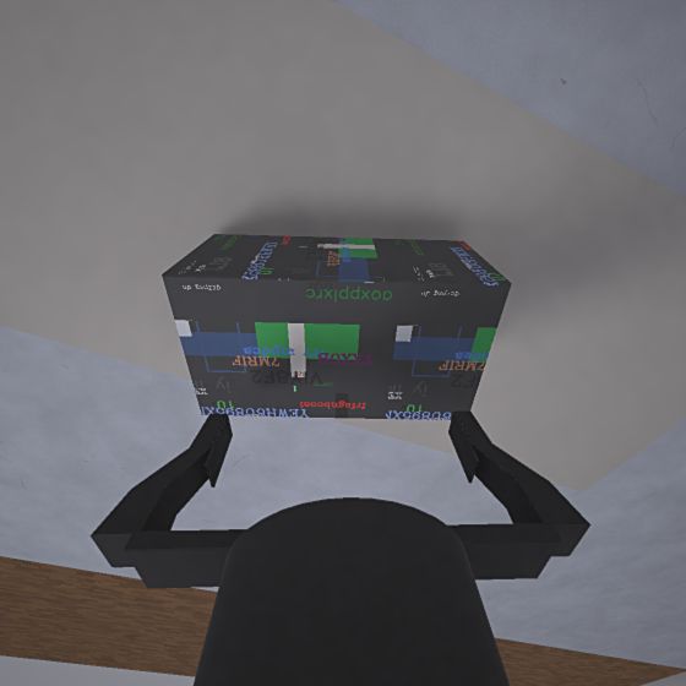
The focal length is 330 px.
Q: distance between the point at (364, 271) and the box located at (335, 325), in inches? About 1.1 in.
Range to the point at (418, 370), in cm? About 17.2 cm.
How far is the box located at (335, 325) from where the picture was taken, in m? About 0.157 m.
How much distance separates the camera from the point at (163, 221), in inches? About 7.9 in.
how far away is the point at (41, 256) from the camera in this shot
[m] About 0.212 m.
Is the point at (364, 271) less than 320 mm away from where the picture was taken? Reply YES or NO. YES.
